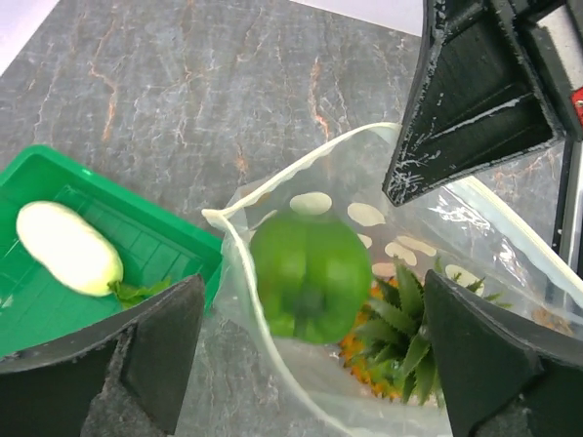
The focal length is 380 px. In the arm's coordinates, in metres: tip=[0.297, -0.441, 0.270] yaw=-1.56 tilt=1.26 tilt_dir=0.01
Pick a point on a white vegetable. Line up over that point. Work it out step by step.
White vegetable: at (68, 249)
Going straight down, the gripper lands at: (315, 347)
Error right in the picture ~ -0.232 m
Error up in the picture ~ 0.084 m
Picture right, in the arm's axes = (cos(yaw), sin(yaw)) = (cos(-1.56), sin(-1.56)) = (0.011, -1.000)
Picture up, in the arm's axes = (-sin(yaw), cos(yaw)) = (1.000, 0.011)
Move = error right * picture right + error up * picture up = -0.232 * (0.011, -1.000) + 0.084 * (1.000, 0.011) = (0.081, 0.233) m
Goal = tip + move = (0.297, -0.441) + (0.081, 0.233) = (0.378, -0.208) m
Length of the move = sqrt(0.081**2 + 0.233**2) = 0.247 m
Lined up before the move (within 0.02 m)? 0.247 >= 0.02, so no
